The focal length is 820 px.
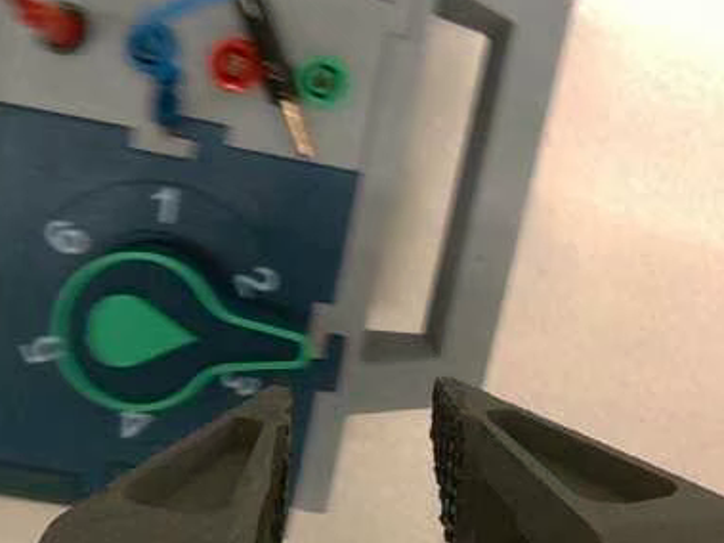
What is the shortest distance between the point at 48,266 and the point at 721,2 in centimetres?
25.8

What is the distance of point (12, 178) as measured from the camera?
0.714ft

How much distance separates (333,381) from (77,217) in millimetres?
85

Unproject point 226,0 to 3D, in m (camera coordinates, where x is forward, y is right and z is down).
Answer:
(0.215, -0.036, -0.072)

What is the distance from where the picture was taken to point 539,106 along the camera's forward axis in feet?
0.747

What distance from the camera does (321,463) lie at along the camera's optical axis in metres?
0.238

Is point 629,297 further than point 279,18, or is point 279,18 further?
point 629,297

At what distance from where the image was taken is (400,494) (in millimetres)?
326

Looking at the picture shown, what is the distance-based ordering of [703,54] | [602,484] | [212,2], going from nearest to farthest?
[602,484], [212,2], [703,54]

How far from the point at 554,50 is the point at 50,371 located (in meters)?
0.167

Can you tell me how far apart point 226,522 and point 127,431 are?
0.159m

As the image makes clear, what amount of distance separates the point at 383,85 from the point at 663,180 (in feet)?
0.488

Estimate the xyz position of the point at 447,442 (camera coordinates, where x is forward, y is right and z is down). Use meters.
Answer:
(0.129, 0.013, 0.027)

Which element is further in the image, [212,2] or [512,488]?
[212,2]

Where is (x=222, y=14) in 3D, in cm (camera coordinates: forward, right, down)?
(21.5, -3.8, -6.9)

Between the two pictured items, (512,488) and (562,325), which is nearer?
(512,488)

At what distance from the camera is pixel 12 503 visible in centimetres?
31.4

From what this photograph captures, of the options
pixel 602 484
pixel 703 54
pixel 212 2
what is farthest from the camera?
pixel 703 54

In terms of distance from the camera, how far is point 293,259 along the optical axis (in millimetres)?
229

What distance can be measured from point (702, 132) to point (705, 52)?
30mm

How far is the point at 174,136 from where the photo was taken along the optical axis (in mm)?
220

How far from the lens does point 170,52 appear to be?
0.215 meters

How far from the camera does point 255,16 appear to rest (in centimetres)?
21.4
